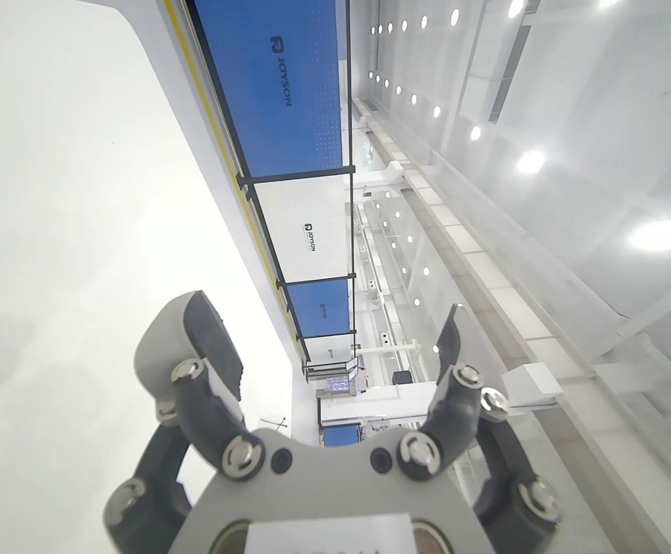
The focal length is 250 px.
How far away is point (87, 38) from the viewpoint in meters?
0.207

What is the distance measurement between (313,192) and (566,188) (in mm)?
2571

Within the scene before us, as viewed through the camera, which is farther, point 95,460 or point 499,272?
point 499,272

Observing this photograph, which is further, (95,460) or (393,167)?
(393,167)

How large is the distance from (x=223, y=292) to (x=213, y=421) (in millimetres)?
438

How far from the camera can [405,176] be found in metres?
5.173

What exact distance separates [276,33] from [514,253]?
3.457 metres

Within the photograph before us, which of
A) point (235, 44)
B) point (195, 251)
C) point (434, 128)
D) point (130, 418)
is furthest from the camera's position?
point (434, 128)

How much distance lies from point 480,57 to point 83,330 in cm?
477.8

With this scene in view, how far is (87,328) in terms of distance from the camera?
0.650 feet

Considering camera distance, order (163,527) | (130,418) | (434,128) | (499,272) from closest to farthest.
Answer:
(163,527) < (130,418) < (499,272) < (434,128)

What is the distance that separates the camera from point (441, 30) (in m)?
3.640

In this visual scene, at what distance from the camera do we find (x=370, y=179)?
5443mm

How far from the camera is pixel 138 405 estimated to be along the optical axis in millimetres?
243

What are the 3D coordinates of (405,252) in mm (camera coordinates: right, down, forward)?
(1744, -904, 5555)

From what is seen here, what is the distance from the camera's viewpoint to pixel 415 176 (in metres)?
5.087

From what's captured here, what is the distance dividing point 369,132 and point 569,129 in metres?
5.433

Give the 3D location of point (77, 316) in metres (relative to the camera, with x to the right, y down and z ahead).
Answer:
(-0.207, 0.020, 0.191)

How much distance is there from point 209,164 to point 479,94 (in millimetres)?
3732

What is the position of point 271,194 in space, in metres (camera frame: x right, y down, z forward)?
(-0.536, -0.877, 2.184)

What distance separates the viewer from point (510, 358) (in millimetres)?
3174

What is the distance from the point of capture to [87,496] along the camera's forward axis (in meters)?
0.176

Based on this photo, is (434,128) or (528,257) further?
(434,128)
